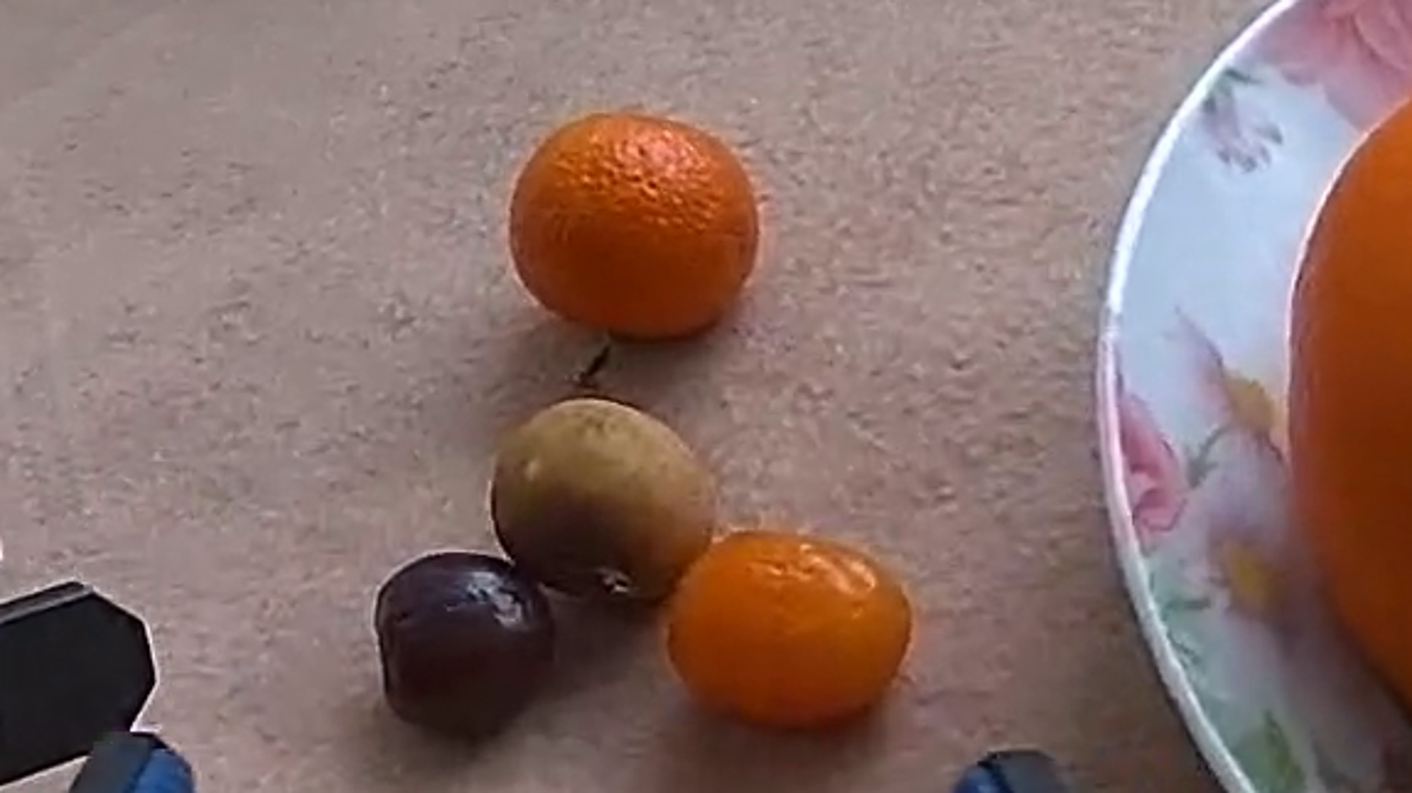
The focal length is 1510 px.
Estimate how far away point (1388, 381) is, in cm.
12.1
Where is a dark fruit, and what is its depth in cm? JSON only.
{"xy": [470, 637], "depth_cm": 19.2}
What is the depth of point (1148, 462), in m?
0.153
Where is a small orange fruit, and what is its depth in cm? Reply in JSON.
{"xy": [634, 227], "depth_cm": 21.6}
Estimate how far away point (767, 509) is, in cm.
20.7
